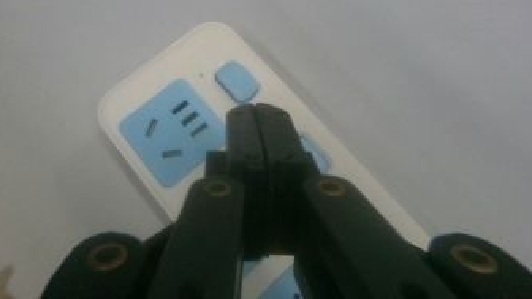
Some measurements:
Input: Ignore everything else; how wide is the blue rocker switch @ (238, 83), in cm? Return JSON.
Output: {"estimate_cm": 1.3}
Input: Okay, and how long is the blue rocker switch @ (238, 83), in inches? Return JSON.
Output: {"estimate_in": 0.7}
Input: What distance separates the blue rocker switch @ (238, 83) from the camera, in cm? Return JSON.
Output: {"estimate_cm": 14.4}
